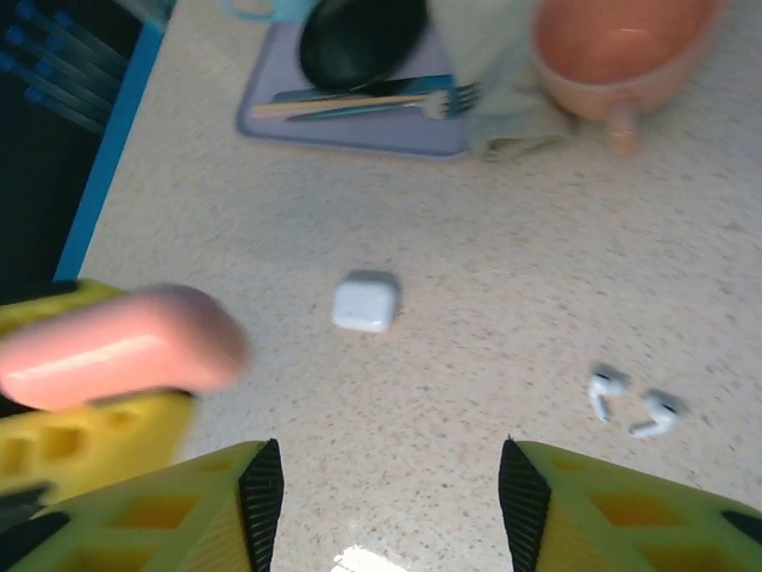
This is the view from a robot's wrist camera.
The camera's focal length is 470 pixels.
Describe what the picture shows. A speckled countertop holds a small white case, a pair of white earbuds, a pink cup, a cloth, and a purple tray with a dark bowl and utensils, while yellow-green gripper fingers and a blurry pink object appear in the foreground.
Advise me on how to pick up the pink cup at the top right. Grip it gently by its handle or rim and keep it upright.
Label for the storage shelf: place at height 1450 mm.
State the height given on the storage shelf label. The label gives a height of 1450 mm.
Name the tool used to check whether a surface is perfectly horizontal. A spirit level.
Give me the depth of the black bowl at x=357, y=36. Answer in a sentence. The black bowl at x=357, y=36 appears at a camera distance of 48 cm.
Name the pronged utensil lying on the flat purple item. It is a fork.
